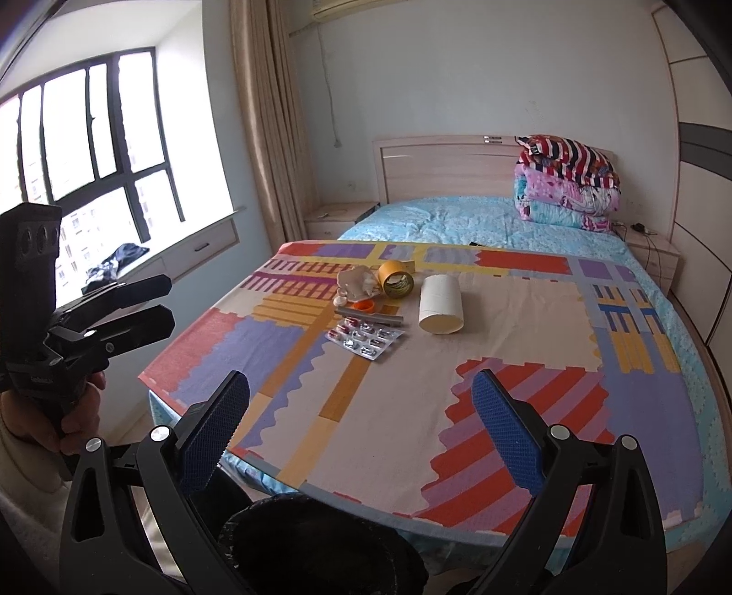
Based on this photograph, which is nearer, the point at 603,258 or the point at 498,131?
the point at 603,258

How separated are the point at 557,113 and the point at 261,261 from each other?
7.574ft

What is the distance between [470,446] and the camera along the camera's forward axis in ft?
0.696

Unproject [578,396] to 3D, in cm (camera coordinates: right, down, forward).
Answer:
(22.2, 10.1, 21.7)

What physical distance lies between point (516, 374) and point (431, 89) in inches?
78.37

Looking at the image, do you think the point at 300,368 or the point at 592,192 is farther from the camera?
the point at 592,192

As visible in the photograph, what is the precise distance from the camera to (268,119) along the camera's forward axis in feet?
5.037

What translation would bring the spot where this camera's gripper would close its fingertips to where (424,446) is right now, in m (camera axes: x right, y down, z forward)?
(0.051, 0.095, 0.094)

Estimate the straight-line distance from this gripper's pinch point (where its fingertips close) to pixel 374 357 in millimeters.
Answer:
198

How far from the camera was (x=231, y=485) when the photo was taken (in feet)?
1.235

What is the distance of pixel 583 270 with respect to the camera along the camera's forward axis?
39.3 cm

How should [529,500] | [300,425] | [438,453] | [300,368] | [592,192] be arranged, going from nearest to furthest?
[529,500] < [438,453] < [300,425] < [300,368] < [592,192]

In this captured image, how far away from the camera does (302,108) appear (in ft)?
6.203

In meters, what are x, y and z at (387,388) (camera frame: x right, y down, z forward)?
(0.023, 0.095, 0.287)

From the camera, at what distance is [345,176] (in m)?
2.167

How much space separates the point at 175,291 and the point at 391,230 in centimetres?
124.4

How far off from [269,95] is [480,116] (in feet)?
4.735

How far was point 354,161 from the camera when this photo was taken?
2063mm

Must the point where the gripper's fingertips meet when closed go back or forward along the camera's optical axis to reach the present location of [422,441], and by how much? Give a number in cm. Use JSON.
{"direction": "forward", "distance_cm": 9.8}

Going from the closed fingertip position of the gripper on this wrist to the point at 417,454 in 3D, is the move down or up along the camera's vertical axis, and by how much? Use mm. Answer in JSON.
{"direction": "down", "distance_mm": 100}

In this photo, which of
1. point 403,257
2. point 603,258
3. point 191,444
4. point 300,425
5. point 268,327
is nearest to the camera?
point 191,444

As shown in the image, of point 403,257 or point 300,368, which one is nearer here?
point 300,368

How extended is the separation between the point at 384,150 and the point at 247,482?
210.1 cm

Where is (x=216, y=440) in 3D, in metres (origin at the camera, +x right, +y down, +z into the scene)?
(-0.052, 0.049, 0.079)

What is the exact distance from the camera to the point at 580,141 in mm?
1233

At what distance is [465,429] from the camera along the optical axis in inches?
8.99

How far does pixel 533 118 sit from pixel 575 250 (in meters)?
1.029
